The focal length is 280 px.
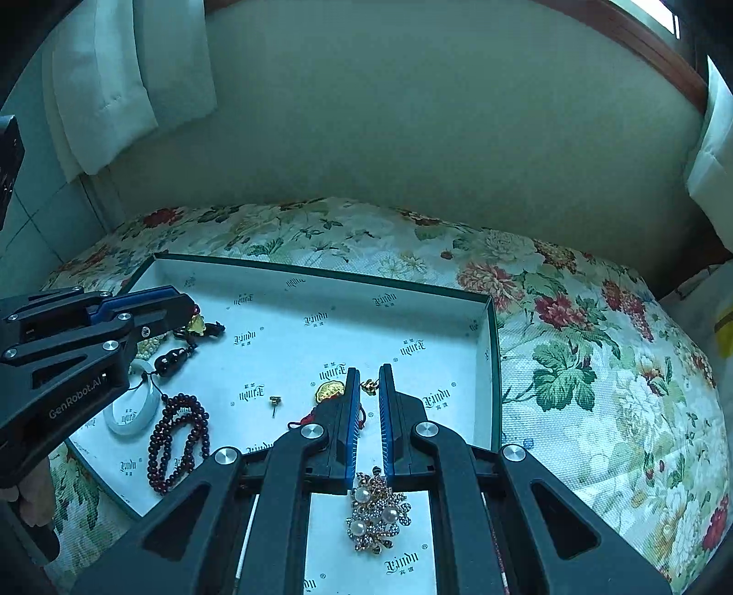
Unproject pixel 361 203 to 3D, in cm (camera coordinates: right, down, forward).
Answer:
(-1.1, -13.5, 35.1)

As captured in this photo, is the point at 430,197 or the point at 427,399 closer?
the point at 427,399

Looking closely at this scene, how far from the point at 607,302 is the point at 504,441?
25.3 cm

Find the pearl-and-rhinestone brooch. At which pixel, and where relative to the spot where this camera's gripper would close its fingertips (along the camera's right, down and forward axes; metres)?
(377, 515), offset (0.003, 0.071, -0.014)

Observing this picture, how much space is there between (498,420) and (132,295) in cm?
20.9

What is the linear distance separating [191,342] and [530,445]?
0.267 metres

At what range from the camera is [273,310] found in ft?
0.742

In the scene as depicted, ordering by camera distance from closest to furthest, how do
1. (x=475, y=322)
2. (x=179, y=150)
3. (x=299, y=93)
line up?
(x=475, y=322) < (x=299, y=93) < (x=179, y=150)

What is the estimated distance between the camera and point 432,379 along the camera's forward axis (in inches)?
7.29

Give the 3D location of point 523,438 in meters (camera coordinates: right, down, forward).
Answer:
(0.104, 0.090, 0.154)

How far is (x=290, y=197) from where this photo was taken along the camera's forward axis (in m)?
0.435

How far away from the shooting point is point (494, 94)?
264mm

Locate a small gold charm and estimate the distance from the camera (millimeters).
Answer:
[368, 387], 182 millimeters

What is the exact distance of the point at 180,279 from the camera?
24.8cm

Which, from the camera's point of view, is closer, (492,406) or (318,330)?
(492,406)

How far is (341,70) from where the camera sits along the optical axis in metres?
0.276

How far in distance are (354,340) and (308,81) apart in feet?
1.169

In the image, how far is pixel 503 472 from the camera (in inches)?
2.38

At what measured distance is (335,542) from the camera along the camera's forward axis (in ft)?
0.377
